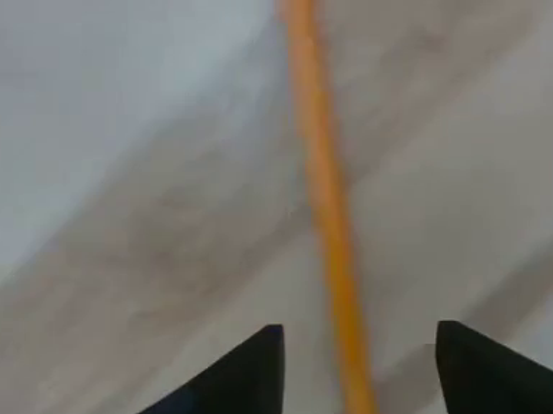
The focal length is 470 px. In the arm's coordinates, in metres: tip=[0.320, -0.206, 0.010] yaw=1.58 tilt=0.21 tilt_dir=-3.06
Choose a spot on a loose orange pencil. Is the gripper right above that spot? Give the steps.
Loose orange pencil: pixel (333, 258)
Going straight down, the gripper lands at: (353, 322)
Gap right in the image ≈ -0.006 m
Gap up in the image ≈ 0.018 m
Image right, in the arm's axes = (cos(yaw), sin(yaw)) = (cos(1.58), sin(1.58)) = (-0.009, 1.000)
Image up, in the arm's axes = (-sin(yaw), cos(yaw)) = (-1.000, -0.009)
Move = gap right × image right + gap up × image up = -0.006 × (-0.009, 1.000) + 0.018 × (-1.000, -0.009) = (-0.018, -0.006) m
New position = tip + move = (0.320, -0.206) + (-0.018, -0.006) = (0.302, -0.212) m
Distance to move = √((-0.018)² + (-0.006)²) = 0.019 m
Lined up (within 0.02 m)? 0.019 < 0.02, so yes
